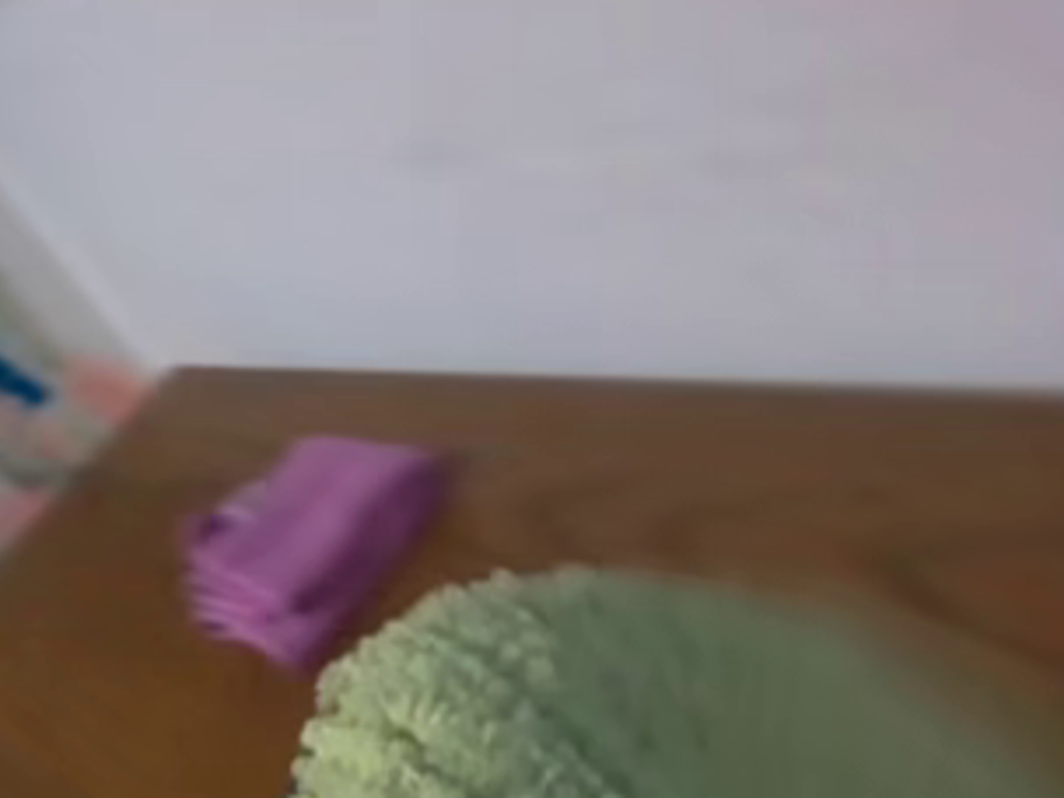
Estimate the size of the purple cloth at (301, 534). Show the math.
Actual span ≈ 14.7 cm
Edge pixels: (224, 637), (372, 442)
Apparent span = √((372 − 224)² + (637 − 442)²) = 245 px
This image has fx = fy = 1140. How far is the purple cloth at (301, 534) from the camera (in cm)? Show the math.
Depth = focal length × actual span / apparent span = 1140 × 14.7 / 245 = 68.4 cm
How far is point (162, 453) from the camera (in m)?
0.956
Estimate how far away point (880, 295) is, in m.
0.531
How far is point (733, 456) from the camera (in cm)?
57.6
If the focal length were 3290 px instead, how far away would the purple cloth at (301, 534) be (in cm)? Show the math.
Depth = focal length × actual span / apparent span = 3290 × 14.7 / 245 = 197.4 cm
